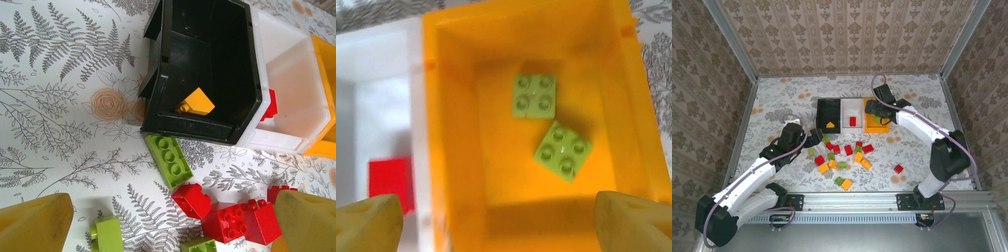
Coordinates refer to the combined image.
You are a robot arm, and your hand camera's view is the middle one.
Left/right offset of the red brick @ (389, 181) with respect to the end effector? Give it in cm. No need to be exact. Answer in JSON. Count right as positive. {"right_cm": -8}
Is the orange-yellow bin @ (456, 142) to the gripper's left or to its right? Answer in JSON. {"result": "left"}
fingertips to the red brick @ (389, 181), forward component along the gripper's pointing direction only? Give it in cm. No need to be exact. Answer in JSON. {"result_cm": 10}
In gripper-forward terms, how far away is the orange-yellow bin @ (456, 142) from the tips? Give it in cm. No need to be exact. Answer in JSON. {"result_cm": 8}
